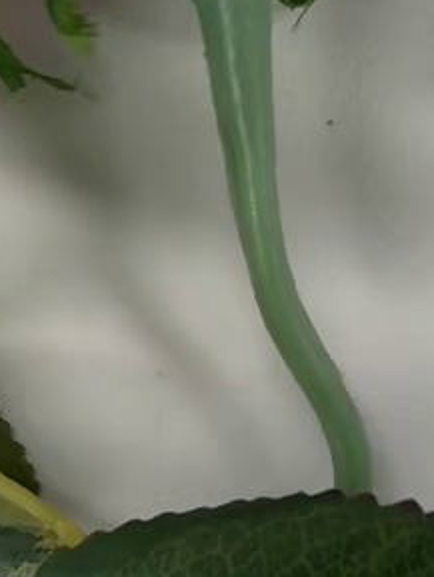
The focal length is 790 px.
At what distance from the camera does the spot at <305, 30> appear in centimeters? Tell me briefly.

Maybe 10.2 centimeters.

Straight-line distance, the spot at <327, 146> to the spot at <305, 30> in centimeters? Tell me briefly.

approx 1.5 centimeters

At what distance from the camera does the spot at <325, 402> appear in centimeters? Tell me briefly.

Roughly 10.0 centimeters from the viewpoint.

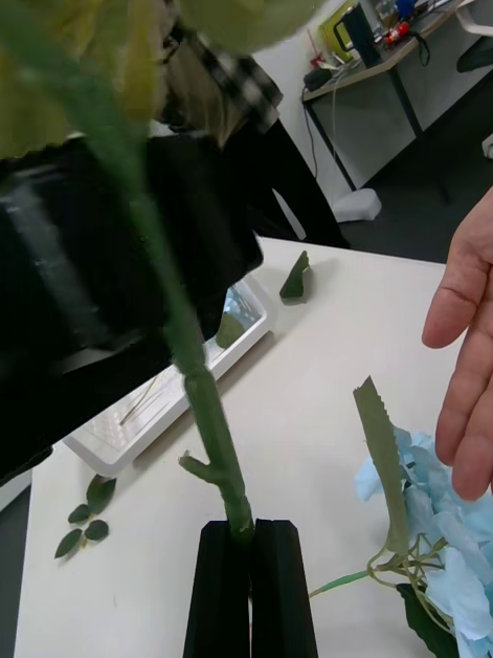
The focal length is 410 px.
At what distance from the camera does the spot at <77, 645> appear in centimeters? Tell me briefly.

Maybe 44.5 centimeters.

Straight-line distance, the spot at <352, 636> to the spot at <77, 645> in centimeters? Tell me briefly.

approx 32.5 centimeters

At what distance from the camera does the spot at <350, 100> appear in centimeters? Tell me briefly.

Roughly 238.5 centimeters from the viewpoint.

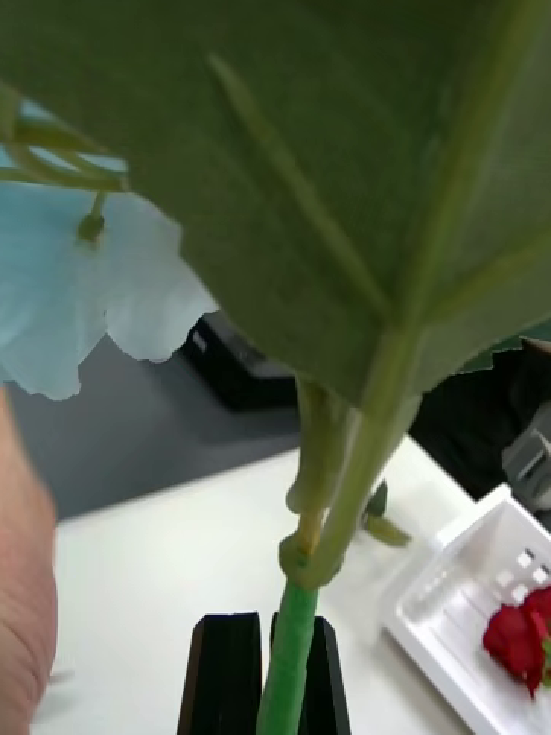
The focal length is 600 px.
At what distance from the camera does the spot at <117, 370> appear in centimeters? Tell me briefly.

Maybe 215.0 centimeters.

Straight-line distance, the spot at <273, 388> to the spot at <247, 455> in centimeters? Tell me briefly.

approx 33.2 centimeters

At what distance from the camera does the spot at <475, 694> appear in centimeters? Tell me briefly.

Roughly 63.3 centimeters from the viewpoint.

